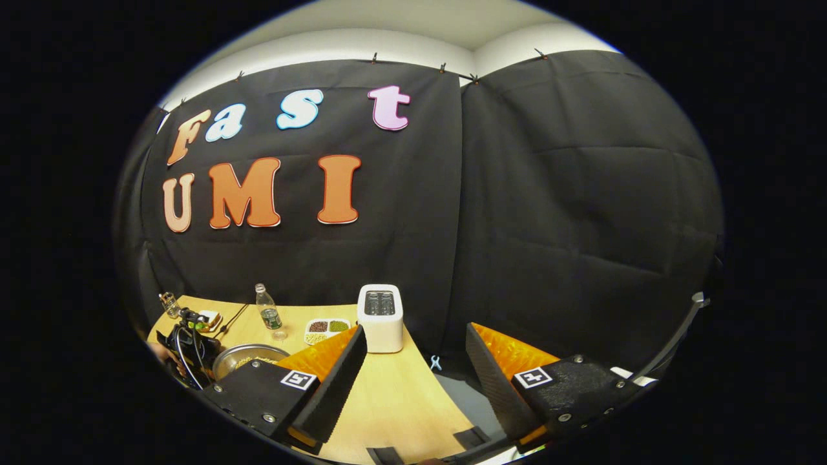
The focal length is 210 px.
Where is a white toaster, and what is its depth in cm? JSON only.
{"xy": [380, 301], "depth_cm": 56.5}
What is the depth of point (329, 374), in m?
0.081
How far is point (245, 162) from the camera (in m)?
0.582
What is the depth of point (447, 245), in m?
0.936
